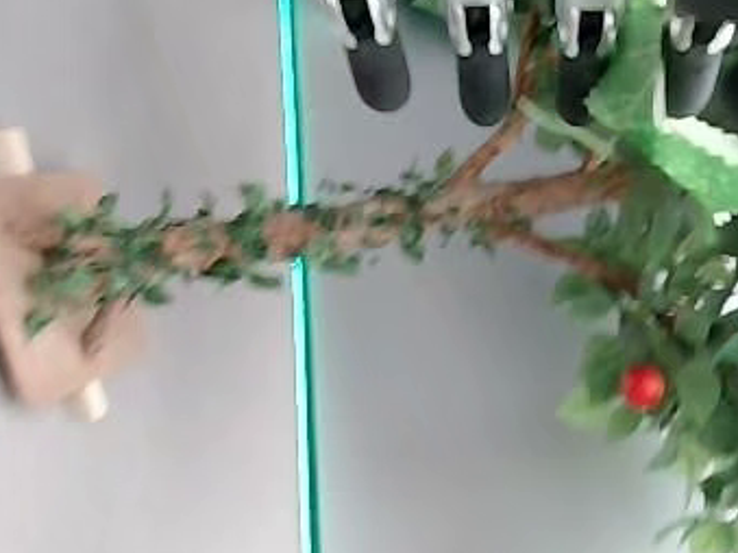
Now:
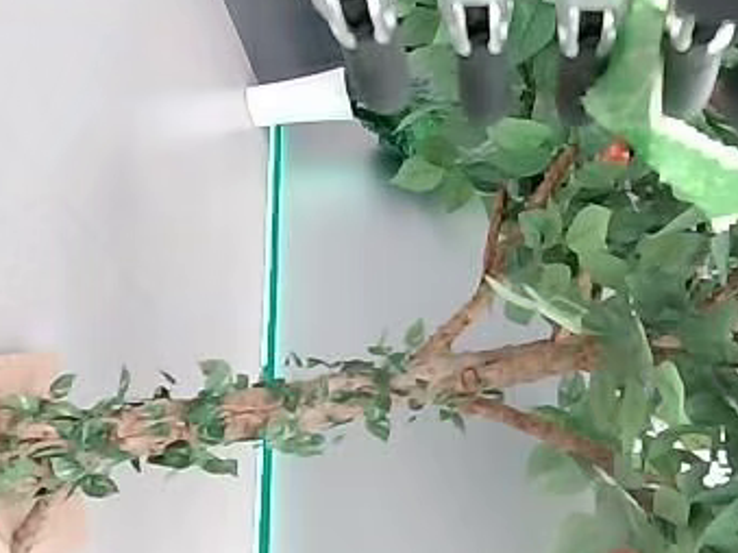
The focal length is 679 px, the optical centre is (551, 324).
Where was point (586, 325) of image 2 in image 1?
[618, 152]
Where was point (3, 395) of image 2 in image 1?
[53, 210]
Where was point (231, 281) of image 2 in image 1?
[251, 115]
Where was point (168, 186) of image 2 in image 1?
[181, 7]
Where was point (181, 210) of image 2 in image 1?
[196, 34]
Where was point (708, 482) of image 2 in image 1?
[729, 306]
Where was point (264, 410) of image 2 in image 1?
[302, 232]
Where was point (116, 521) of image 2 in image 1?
[167, 338]
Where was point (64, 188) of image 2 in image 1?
[80, 3]
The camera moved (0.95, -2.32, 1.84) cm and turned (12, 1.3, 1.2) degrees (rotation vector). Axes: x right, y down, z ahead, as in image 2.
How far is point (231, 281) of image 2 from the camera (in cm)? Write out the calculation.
In image 1: (251, 115)
Lens distortion: small
With the camera's turn undone = (251, 115) rotated by (-12, -1.3, -1.2) degrees = (242, 268)
Disparity in y = 268 − 281 = -13 px
Pixels from centre = 268 − 324 = -56 px
Depth = (focal length × move down − pixels from centre × move ahead) / disparity = (679 × (-2.32) − (-56) × 1.84) / (-13) = (-1575.28 − (-103.04)) / (-13) = -1472.24 / (-13) = 113.2 cm
